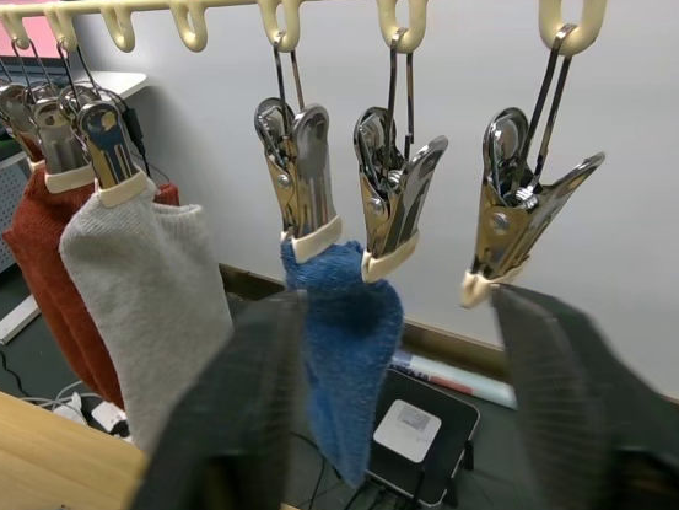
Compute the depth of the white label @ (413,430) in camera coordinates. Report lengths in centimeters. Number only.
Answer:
94.7
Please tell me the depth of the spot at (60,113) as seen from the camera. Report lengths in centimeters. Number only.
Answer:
22.2
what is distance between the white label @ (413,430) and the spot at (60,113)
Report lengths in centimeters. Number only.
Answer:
87.9
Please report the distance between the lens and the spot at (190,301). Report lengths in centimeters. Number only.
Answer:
26.8
